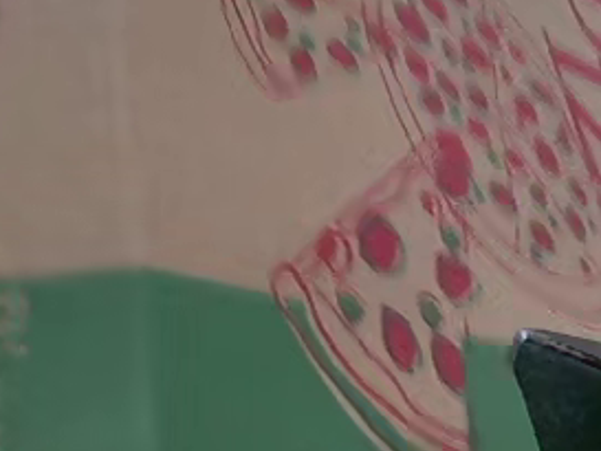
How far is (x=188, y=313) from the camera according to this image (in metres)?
0.118

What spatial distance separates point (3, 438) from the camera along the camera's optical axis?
0.334 feet

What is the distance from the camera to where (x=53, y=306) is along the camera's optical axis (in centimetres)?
11.1

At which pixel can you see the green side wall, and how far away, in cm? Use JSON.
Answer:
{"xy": [117, 386], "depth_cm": 10.7}

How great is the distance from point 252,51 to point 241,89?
0.41 inches

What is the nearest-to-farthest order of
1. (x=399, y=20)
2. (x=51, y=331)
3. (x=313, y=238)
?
(x=51, y=331) < (x=313, y=238) < (x=399, y=20)

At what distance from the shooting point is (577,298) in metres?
0.197

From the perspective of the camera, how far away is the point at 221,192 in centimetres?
13.3

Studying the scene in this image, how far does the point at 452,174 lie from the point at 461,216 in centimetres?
1.0

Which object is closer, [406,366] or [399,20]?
[406,366]

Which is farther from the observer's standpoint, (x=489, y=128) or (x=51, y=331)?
(x=489, y=128)

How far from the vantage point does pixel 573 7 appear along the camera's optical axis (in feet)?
0.893

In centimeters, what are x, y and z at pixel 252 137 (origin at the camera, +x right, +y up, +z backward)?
(-0.8, 1.4, -14.4)

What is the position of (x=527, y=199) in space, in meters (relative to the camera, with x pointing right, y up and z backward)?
(0.049, 0.005, -0.201)

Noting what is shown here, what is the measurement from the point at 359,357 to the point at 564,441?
0.153ft

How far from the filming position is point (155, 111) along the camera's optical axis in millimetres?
131

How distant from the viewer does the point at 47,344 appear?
4.28 inches

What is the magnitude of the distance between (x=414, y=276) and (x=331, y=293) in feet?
0.078
